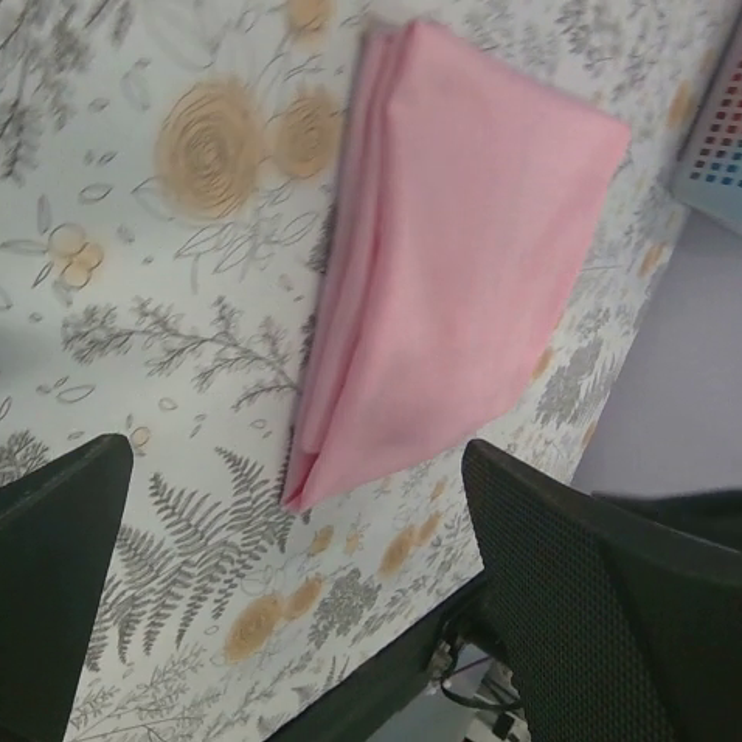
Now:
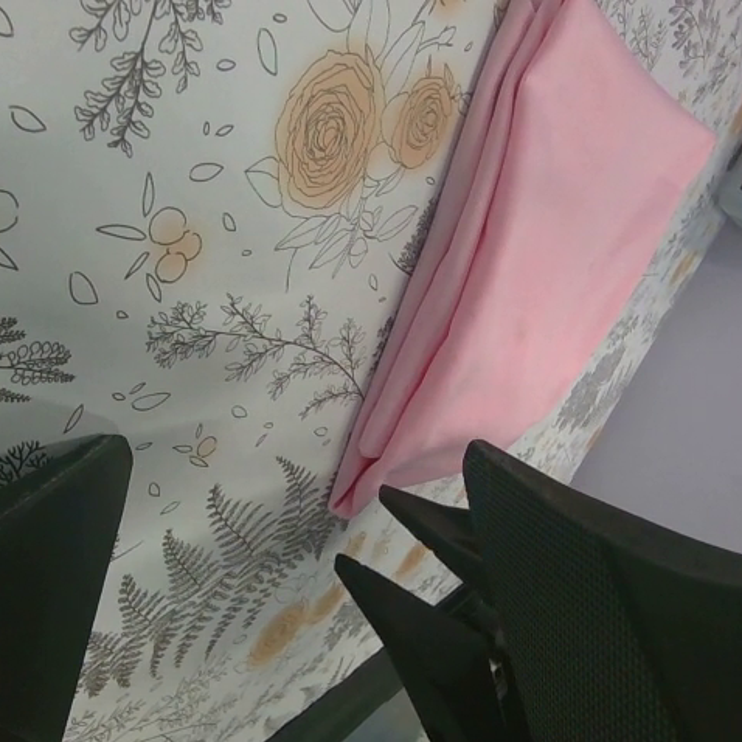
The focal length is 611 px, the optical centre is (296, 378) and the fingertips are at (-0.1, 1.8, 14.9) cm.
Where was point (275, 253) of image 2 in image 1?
[177, 260]
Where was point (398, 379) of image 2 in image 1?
[325, 377]
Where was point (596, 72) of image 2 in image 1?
[467, 85]
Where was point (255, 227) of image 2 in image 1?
[152, 238]
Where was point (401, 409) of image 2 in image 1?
[331, 406]
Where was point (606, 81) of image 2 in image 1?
[481, 92]
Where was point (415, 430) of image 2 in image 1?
[348, 428]
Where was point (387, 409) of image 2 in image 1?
[319, 405]
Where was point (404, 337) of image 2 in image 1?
[326, 335]
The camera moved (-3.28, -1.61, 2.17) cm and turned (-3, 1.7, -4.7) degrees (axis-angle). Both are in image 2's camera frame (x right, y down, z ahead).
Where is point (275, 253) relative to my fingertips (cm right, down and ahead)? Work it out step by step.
Same point in image 1: (177, 260)
Lens distortion: small
With the camera's turn undone = (177, 260) rotated by (3, -1.7, 4.7) degrees = (168, 215)
Parallax in x = 168 - 275 = -107 px
Pixels from centre = 168 - 296 = -128 px
Depth = (focal length * move right - pixels from centre * move ahead) / parallax = (611 * (-3.28) - (-128) * 2.17) / (-107) = (-2004.08 - (-277.76)) / (-107) = -1726.32 / (-107) = 16.1 cm
Right of the camera = (x - centre x) * depth / focal length = (275 - 296) * 16.1 / 611 = -0.6 cm
Down from the camera = (y - centre y) * depth / focal length = (253 - 378) * 16.1 / 611 = -3.3 cm
From the fingertips = (right, down, depth) - fingertips = (-0.6, -3.3, 16.1) - (-0.1, 1.8, 14.9) = (-0.5, -5.1, 1.2) cm
Between the fingers? no
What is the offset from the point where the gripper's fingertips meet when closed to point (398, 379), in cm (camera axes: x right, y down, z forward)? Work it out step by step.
Same point in image 1: (325, 377)
Lens distortion: small
With the camera's turn undone = (325, 377) rotated by (3, -1.7, 4.7) degrees = (308, 347)
Parallax in x = 308 - 398 = -90 px
Pixels from centre = 308 - 296 = 12 px
Depth = (focal length * move right - pixels from centre * move ahead) / parallax = (611 * (-3.28) - 12 * 2.17) / (-90) = (-2004.08 - 26.04) / (-90) = -2030.12 / (-90) = 22.6 cm
Right of the camera = (x - centre x) * depth / focal length = (398 - 296) * 22.6 / 611 = 3.8 cm
Down from the camera = (y - centre y) * depth / focal length = (379 - 378) * 22.6 / 611 = 0.0 cm
From the fingertips = (right, down, depth) - fingertips = (3.8, 0.0, 22.6) - (-0.1, 1.8, 14.9) = (3.9, -1.8, 7.7) cm
Between the fingers? no
